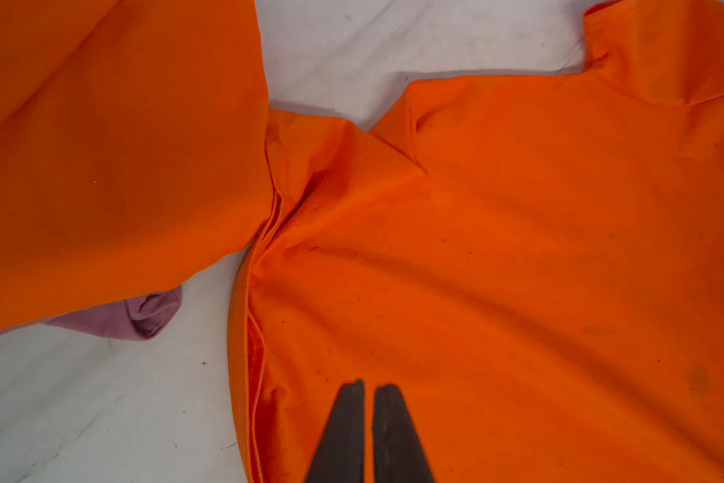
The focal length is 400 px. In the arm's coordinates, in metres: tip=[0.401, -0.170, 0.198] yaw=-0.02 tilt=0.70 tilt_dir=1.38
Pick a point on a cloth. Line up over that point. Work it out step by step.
Cloth: pixel (76, 91)
Where the gripper would land: (338, 324)
Offset right in the image ≈ -0.129 m
Offset up in the image ≈ 0.108 m
Image right, in the arm's axes = (cos(yaw), sin(yaw)) = (cos(-0.02), sin(-0.02)) = (1.000, -0.020)
Image up, in the arm's axes = (-sin(yaw), cos(yaw)) = (0.020, 1.000)
Move = offset right × image right + offset up × image up = -0.129 × (1.000, -0.020) + 0.108 × (0.020, 1.000) = (-0.127, 0.111) m
Goal = tip + move = (0.401, -0.170) + (-0.127, 0.111) = (0.274, -0.059) m
Length of the move = √((-0.127)² + 0.111²) = 0.169 m
Already lined up (within 0.02 m)? 0.169 ≥ 0.02, so no
